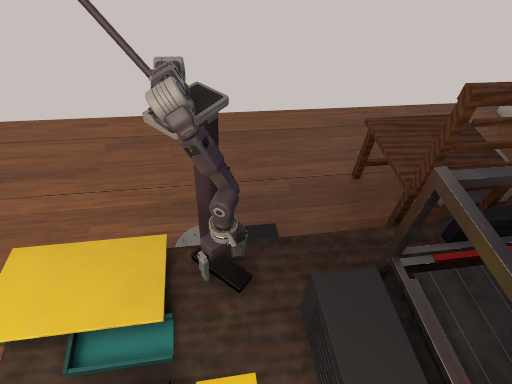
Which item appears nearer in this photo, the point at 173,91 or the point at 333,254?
the point at 173,91

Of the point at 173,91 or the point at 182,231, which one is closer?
the point at 173,91

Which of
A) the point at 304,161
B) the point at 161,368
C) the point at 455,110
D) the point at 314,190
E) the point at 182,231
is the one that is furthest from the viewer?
the point at 304,161

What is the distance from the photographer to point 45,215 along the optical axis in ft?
6.594

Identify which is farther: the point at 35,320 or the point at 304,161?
the point at 304,161

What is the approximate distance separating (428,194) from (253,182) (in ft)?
5.514

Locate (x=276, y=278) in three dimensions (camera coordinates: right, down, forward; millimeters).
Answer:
(59, 250, 1012)

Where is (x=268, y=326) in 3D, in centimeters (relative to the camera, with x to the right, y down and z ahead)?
(3.3, 35.2, 91.7)

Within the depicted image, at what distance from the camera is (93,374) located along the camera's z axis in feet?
2.675

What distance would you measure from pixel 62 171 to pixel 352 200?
6.123 feet

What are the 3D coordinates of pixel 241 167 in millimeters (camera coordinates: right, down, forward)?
(-98, -166, 2380)

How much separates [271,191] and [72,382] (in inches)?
62.92

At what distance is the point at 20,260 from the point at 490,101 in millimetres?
1683

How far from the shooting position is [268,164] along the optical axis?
2.417 meters

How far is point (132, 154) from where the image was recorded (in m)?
2.397

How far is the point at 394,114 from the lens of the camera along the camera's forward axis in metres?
2.925

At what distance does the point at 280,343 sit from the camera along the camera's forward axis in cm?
89.0

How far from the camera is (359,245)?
110.9 cm

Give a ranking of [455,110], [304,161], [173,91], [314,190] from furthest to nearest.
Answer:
1. [304,161]
2. [314,190]
3. [455,110]
4. [173,91]

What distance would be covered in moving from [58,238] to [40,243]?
3.49 inches

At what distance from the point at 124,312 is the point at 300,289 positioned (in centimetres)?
47.0

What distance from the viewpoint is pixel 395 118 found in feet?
6.890

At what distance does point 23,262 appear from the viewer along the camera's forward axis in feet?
3.231
